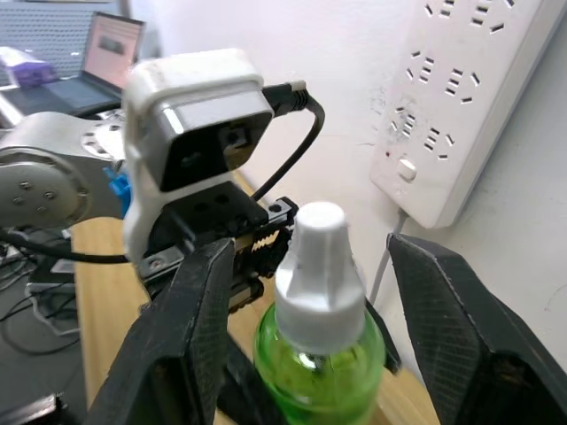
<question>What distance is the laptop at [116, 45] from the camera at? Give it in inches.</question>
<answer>Somewhere near 33.4 inches.</answer>
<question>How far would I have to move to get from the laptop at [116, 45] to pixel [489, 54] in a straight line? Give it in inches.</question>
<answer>Looks like 35.9 inches.</answer>
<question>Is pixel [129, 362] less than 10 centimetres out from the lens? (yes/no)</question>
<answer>yes</answer>
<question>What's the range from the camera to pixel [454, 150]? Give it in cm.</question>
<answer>About 22.8 centimetres from the camera.</answer>
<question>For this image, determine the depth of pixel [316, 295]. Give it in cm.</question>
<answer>The depth is 9.8 centimetres.</answer>
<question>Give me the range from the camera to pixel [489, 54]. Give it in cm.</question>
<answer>About 19.4 centimetres from the camera.</answer>
